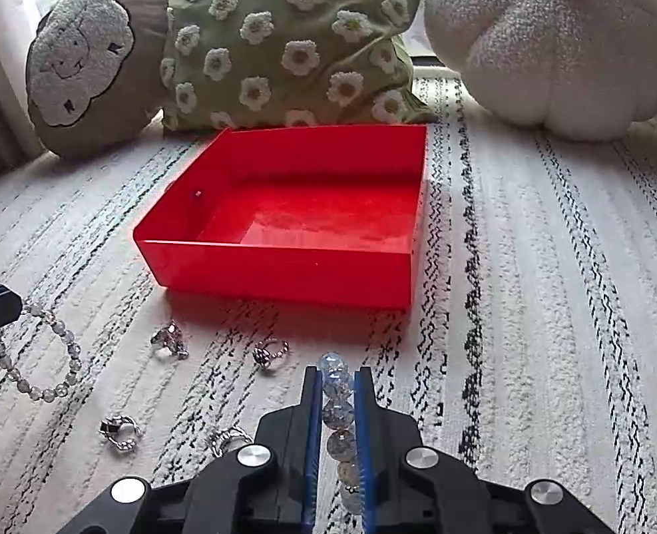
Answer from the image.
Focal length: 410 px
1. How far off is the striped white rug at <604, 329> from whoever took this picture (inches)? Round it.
The camera is 9 in from the striped white rug at <604, 329>.
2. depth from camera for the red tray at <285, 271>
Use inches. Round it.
Roughly 10 in from the viewpoint.
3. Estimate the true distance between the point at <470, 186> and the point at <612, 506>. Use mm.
I'd say 290 mm.
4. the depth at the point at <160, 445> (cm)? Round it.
Around 21 cm.
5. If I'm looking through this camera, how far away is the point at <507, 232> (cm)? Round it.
Roughly 30 cm.
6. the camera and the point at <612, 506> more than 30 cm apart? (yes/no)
no
